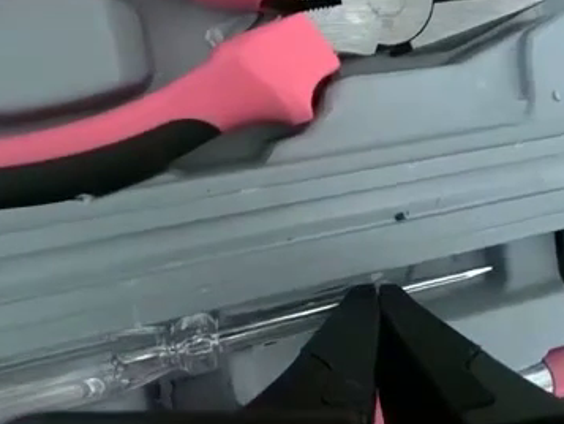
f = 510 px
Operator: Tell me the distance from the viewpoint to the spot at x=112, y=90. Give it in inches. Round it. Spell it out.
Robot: four inches
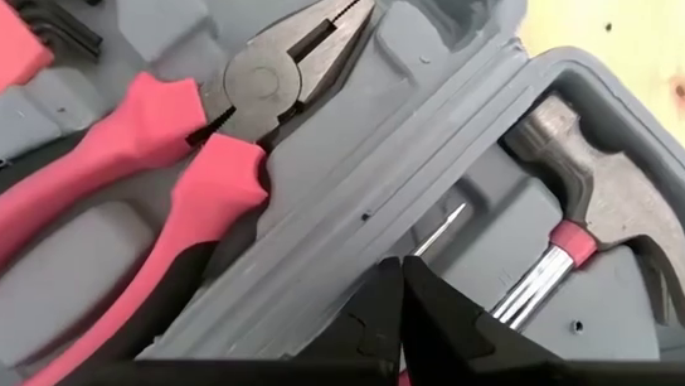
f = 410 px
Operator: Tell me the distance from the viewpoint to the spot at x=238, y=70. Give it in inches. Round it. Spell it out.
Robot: four inches
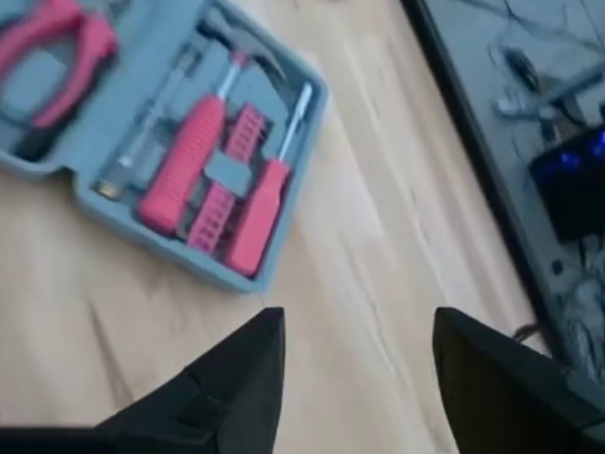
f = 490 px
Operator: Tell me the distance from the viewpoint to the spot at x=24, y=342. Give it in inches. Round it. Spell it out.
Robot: nine inches
